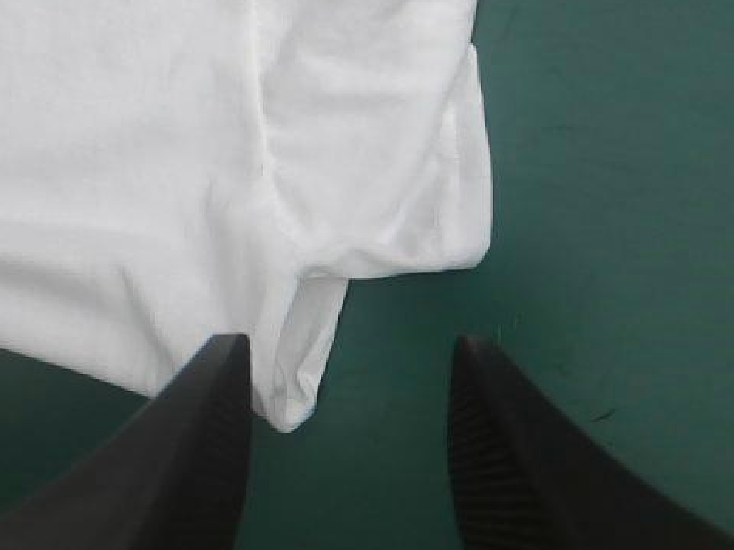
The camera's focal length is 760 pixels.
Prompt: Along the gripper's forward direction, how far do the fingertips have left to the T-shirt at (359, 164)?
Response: 163 millimeters

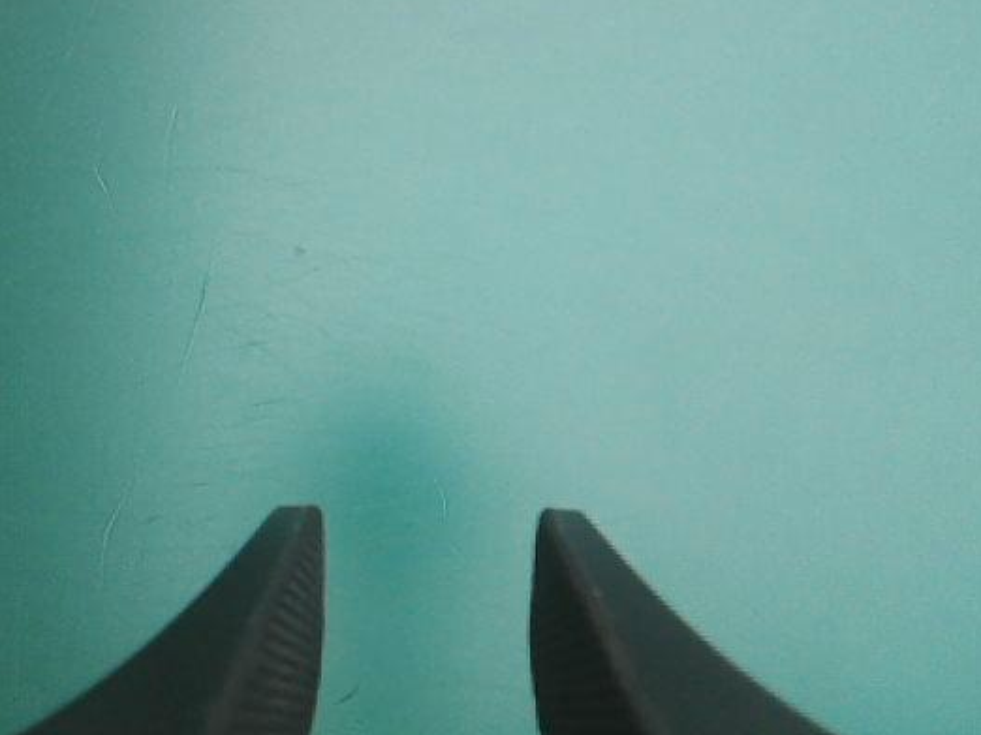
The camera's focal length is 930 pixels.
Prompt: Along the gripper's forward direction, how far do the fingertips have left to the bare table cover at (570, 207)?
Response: 234 millimeters

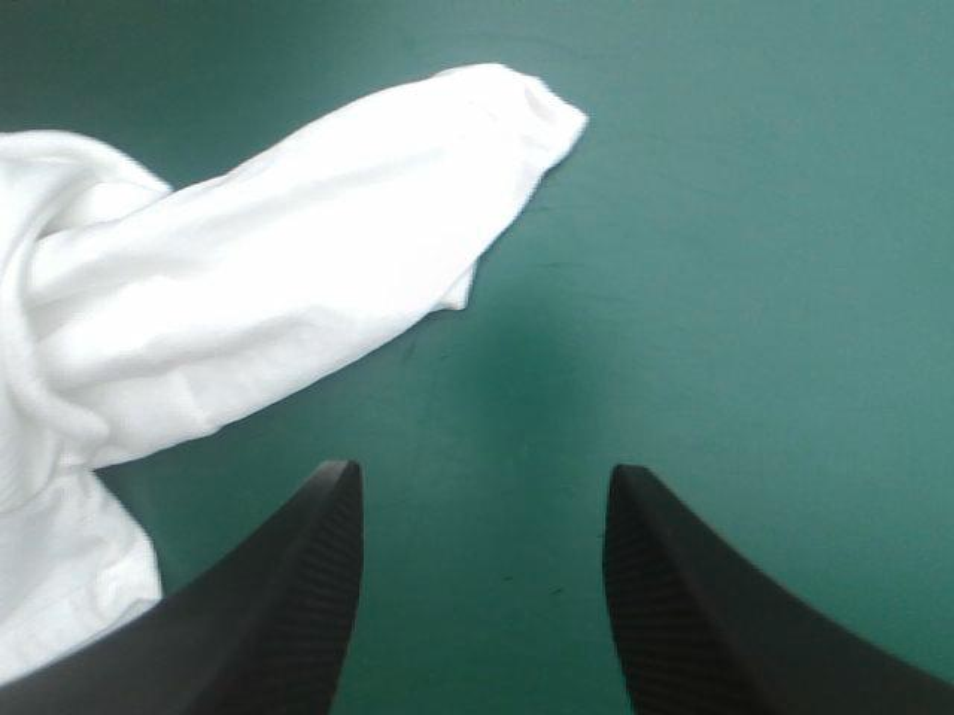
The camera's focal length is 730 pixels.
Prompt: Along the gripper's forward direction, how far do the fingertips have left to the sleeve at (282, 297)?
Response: 162 millimeters

